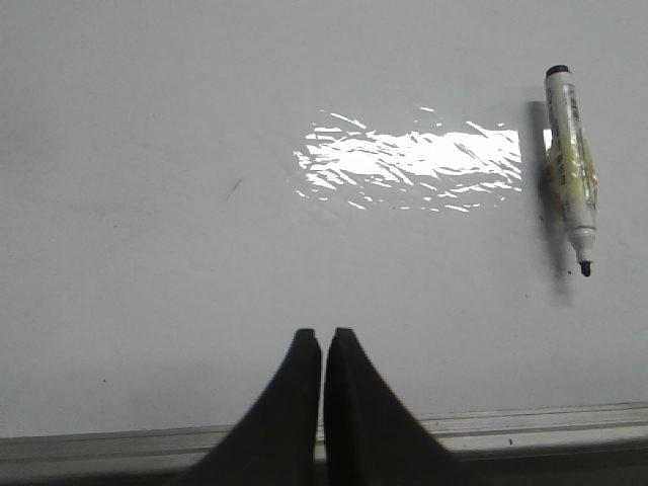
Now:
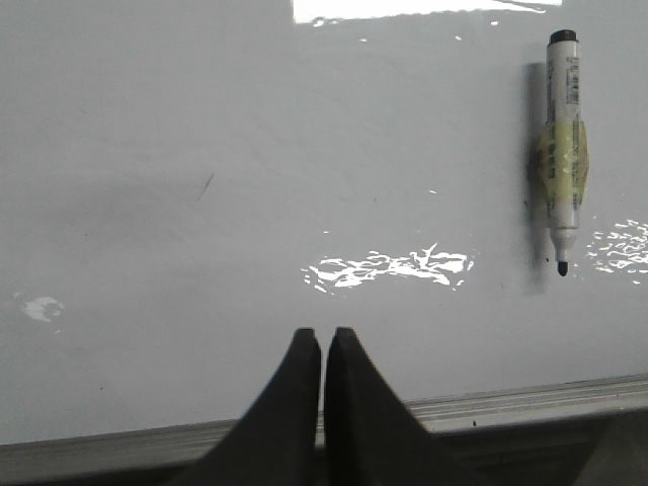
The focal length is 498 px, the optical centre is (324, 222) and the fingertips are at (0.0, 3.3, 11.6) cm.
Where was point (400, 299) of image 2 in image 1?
[421, 304]
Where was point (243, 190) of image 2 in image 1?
[268, 194]
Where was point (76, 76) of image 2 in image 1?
[126, 93]
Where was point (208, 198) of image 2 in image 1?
[234, 200]
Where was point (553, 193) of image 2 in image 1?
[566, 196]
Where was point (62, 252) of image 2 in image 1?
[90, 240]
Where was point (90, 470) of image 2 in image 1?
[78, 472]
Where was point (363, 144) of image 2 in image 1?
[381, 160]
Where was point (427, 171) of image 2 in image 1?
[443, 186]
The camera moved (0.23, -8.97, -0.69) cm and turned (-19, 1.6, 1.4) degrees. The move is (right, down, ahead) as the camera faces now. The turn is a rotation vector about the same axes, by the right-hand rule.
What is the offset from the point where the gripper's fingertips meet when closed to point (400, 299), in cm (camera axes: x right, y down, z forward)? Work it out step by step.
Same point in image 1: (421, 304)
Lens distortion: small
Corrected for the turn = (421, 304) rotated by (19, -1.6, -1.4) degrees = (407, 135)
Shift in y = 135 − 299 = -164 px
Pixels from centre = 135 − 222 = -87 px
Depth = (focal length × move down − pixels from centre × move ahead) / shift = (498 × (-8.97) − (-87) × (-0.69)) / (-164) = (-4467.06 − 60.03) / (-164) = -4527.09 / (-164) = 27.6 cm
Right of the camera = (x − centre x) × depth / focal length = (400 − 324) × 27.6 / 498 = 4.2 cm
Down from the camera = (y − centre y) × depth / focal length = (299 − 222) × 27.6 / 498 = 4.3 cm
Offset = (right, down, depth) − fingertips = (4.2, 4.3, 27.6) − (0.0, 3.3, 11.6) = (4.2, 1.0, 16.0) cm
Between the fingers? no
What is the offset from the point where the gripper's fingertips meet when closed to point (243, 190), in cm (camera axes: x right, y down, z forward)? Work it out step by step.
Same point in image 1: (268, 194)
Lens distortion: small
Corrected for the turn = (268, 194) rotated by (19, -1.6, -1.4) degrees = (246, 20)
Shift in y = 20 − 190 = -170 px
Pixels from centre = 20 − 222 = -202 px
Depth = (focal length × move down − pixels from centre × move ahead) / shift = (498 × (-8.97) − (-202) × (-0.69)) / (-170) = (-4467.06 − 139.38) / (-170) = -4606.44 / (-170) = 27.1 cm
Right of the camera = (x − centre x) × depth / focal length = (243 − 324) × 27.1 / 498 = -4.4 cm
Down from the camera = (y − centre y) × depth / focal length = (190 − 222) × 27.1 / 498 = -1.7 cm
Offset = (right, down, depth) − fingertips = (-4.4, -1.7, 27.1) − (0.0, 3.3, 11.6) = (-4.4, -5.0, 15.5) cm
Between the fingers? no
